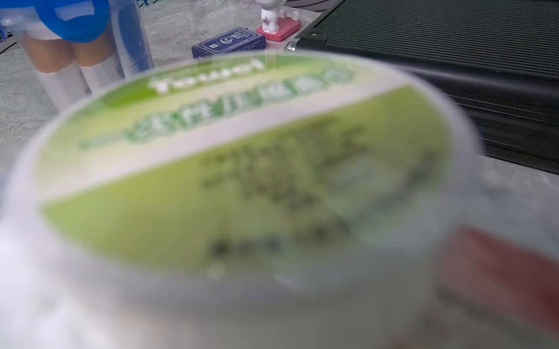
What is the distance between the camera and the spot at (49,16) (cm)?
around 13.5 centimeters
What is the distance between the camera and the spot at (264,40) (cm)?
around 41.7 centimeters
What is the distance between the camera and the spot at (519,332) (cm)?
around 17.1 centimeters
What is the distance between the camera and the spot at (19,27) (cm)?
around 13.8 centimeters
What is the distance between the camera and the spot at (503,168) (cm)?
around 25.4 centimeters
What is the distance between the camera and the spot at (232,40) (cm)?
around 39.9 centimeters
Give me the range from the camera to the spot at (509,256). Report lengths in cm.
around 20.1 centimeters
